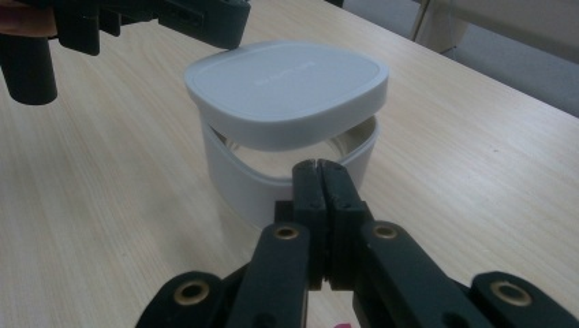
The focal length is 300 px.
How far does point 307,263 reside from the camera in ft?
0.201

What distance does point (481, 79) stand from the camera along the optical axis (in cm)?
37.5

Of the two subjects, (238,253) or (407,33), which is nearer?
(238,253)

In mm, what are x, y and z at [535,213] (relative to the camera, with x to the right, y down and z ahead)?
(198, 40, 236)

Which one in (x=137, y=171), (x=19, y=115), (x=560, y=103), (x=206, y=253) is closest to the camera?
(x=206, y=253)

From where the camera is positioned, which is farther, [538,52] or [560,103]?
[538,52]

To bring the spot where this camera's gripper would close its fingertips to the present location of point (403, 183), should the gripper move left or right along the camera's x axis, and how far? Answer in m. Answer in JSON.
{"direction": "right", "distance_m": 0.087}

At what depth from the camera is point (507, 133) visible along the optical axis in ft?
0.998

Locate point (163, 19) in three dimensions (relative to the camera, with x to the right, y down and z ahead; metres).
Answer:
(-0.060, -0.069, 0.142)

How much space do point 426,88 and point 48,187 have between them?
386 mm

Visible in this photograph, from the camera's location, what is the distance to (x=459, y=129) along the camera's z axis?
30.4 cm

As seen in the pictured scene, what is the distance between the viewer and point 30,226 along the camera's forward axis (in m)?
0.202

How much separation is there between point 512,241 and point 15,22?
1.053 ft

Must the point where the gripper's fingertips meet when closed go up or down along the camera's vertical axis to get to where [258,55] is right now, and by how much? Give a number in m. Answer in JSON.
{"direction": "up", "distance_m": 0.065}

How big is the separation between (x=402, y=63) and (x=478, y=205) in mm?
224

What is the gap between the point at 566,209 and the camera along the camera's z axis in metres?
0.241

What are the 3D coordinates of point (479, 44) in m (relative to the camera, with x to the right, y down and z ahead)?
(1.202, -0.751, 1.853)

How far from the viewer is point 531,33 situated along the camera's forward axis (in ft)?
3.851

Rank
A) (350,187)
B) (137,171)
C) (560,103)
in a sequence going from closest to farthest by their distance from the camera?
1. (350,187)
2. (137,171)
3. (560,103)

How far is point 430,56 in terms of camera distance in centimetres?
40.8

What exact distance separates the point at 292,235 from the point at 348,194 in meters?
0.023

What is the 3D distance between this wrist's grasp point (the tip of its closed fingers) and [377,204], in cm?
13.7

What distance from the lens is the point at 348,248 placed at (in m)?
0.077

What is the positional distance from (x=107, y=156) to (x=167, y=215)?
8.6 centimetres

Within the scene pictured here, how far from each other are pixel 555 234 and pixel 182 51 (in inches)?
16.33

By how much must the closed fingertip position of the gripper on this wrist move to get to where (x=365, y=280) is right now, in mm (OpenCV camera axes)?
(9, 21, -43)

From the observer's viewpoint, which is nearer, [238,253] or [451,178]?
[238,253]
